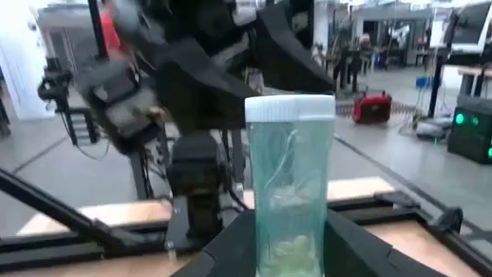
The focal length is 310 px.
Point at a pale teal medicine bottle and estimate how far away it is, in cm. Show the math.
Pixel: (289, 190)
Endpoints: (254, 200), (326, 200)
Apparent span = 326 - 254 = 72 px
Physical span ≈ 2.1 cm
Depth = focal length * physical span / apparent span = 310 * 2.1 / 72 = 9.0 cm
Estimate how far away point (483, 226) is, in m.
2.04
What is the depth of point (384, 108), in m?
4.60
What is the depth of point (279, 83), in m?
0.22
